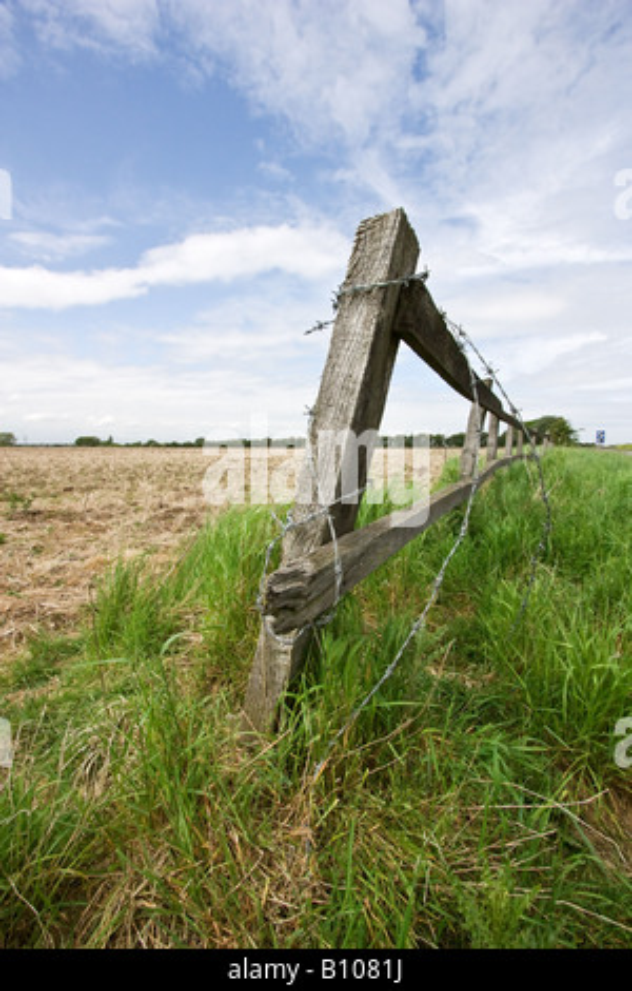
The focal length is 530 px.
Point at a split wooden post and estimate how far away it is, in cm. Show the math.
Pixel: (340, 433)
Edge pixels: (260, 728), (399, 209)
Size in the image = sqrt((399 - 260)^2 + (728 - 209)^2) = 537 px
Actual size: about 115.0 cm
Distance from the camera = focal length * actual size / size in the image = 530 * 115.0 / 537 = 113.5 cm
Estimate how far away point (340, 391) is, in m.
1.136
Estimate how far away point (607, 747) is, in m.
1.246
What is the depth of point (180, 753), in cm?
106.9
